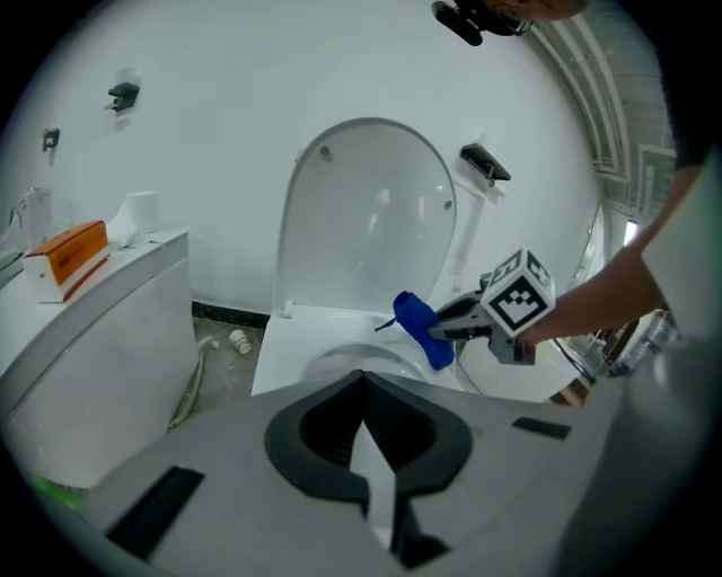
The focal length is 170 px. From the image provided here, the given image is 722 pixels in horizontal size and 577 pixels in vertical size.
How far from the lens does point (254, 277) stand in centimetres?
65.7

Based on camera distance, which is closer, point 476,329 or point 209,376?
point 476,329

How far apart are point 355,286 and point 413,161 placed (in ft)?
0.90

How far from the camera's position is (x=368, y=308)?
1.230 ft

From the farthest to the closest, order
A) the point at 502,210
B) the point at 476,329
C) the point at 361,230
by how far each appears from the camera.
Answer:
the point at 502,210 → the point at 361,230 → the point at 476,329

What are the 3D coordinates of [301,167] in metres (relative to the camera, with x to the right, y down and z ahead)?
(-0.091, -0.194, 0.229)

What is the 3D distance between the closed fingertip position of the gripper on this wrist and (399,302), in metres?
0.20

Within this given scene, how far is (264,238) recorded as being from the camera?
60.0 cm

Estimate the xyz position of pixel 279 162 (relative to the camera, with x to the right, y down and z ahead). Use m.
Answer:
(-0.285, -0.452, 0.493)

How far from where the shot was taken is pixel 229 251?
588 mm

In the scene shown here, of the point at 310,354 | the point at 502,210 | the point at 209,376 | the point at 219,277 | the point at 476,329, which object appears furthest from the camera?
the point at 502,210

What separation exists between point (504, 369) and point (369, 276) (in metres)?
0.90

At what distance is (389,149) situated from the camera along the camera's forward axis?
25.6 centimetres

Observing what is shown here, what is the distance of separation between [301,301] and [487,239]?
101.2 cm

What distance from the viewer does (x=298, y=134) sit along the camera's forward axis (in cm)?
45.9

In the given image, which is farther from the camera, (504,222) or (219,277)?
(504,222)

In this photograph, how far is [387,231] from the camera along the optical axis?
0.32 meters

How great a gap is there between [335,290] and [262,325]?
0.62 metres

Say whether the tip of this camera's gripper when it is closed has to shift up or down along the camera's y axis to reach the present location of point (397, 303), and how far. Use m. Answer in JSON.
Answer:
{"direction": "up", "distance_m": 0.027}

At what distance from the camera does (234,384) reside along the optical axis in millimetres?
480

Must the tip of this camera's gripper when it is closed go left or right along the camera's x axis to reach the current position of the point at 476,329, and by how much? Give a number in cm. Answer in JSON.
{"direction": "right", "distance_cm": 15.7}

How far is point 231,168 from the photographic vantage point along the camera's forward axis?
1.498 ft

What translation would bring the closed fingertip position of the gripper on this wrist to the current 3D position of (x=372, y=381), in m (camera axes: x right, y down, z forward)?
(0.000, 0.002, -0.016)

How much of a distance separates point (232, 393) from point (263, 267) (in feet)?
1.62

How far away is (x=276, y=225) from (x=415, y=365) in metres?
0.64

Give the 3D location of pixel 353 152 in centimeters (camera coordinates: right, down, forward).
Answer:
(-0.9, -23.2, 24.3)

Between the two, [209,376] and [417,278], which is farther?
[209,376]
